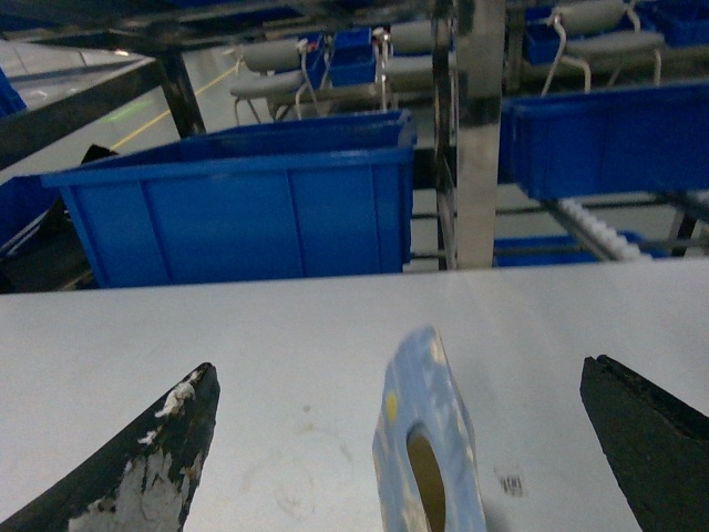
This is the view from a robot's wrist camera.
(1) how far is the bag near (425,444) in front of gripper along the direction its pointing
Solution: 3.8 cm in the pointing direction.
